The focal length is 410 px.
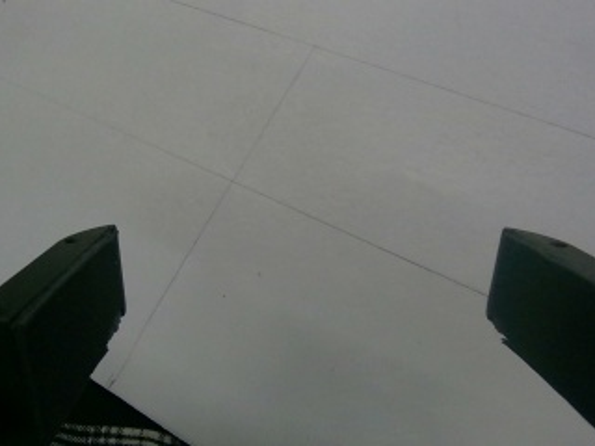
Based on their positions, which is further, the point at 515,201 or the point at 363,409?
the point at 515,201

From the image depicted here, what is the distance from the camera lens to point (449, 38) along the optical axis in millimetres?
225

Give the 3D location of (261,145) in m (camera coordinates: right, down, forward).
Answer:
(-0.019, -0.040, 0.207)

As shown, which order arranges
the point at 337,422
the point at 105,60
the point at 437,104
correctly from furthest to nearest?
1. the point at 105,60
2. the point at 437,104
3. the point at 337,422

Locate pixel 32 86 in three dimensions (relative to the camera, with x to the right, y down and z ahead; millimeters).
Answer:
(-157, -81, 227)

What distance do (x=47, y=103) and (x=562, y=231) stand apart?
0.897 feet

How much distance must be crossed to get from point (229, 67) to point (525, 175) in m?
0.161

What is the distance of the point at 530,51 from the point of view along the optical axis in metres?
0.220

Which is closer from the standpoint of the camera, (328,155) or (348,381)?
(348,381)

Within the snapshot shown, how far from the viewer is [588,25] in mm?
224

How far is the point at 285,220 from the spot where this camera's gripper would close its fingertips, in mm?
81

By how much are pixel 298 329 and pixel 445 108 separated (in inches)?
5.21

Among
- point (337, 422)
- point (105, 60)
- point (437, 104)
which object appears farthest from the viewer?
point (105, 60)

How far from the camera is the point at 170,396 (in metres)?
0.168

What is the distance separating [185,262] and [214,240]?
0.057ft

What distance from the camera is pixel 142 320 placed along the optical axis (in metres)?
0.179

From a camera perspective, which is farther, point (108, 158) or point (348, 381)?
point (108, 158)

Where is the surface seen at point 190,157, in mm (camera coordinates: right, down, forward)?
(-56, -34, 206)

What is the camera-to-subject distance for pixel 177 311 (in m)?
0.180

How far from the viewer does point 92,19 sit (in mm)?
243

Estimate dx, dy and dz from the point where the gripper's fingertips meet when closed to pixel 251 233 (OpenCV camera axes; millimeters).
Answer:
(-22, -2, 78)

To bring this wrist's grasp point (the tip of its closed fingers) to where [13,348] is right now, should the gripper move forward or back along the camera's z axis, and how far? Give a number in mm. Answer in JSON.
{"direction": "back", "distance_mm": 57}

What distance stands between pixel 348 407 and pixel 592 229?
131mm

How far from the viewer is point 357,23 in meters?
0.232

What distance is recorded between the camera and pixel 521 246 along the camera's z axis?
89mm

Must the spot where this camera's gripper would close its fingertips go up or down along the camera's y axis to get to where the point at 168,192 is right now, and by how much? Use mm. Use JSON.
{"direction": "up", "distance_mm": 22}

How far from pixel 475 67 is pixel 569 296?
0.175 metres
